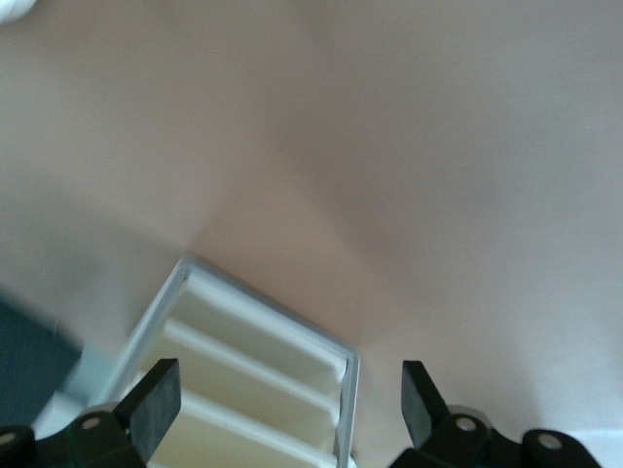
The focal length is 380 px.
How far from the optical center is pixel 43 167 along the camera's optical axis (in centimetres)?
41.3

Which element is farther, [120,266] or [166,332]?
[120,266]

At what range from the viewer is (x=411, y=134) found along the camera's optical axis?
0.289 m

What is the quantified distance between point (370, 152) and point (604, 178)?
175mm

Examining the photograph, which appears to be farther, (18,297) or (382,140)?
(18,297)

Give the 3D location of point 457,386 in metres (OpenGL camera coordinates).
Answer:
(0.208, -0.217, -0.548)

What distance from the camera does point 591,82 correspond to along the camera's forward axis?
0.779 ft

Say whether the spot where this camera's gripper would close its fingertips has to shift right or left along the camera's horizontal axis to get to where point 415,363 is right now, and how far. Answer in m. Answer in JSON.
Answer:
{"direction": "right", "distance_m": 0.049}

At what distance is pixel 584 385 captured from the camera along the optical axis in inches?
18.68

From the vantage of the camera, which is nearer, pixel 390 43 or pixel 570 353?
pixel 390 43

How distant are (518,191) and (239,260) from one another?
0.990 feet

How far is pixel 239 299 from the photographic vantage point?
0.478 meters

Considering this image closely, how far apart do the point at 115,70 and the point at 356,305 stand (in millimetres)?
346

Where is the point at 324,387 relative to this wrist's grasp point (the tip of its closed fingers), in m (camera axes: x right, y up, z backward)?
(0.024, -0.136, -0.337)

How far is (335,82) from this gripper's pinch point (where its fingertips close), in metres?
0.209

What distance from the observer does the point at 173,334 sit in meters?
0.416

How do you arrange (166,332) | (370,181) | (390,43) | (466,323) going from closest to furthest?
(390,43)
(370,181)
(166,332)
(466,323)

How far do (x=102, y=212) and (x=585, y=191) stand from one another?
0.488m

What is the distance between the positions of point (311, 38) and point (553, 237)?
260 mm

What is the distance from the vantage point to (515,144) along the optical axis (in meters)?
0.277

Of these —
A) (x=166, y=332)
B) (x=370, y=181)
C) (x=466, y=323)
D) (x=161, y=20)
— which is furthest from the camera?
(x=466, y=323)

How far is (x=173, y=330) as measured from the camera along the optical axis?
417 millimetres

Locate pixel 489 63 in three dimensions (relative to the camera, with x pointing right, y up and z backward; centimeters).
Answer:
(11.3, 11.3, -24.3)

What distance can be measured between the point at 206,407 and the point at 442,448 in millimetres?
355

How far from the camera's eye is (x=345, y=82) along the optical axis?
0.896 ft

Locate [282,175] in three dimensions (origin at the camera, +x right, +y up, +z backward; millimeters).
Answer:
(-29, 58, -346)

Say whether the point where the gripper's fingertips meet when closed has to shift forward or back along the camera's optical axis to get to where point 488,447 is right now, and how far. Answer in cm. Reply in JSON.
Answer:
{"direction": "back", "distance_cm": 6.6}
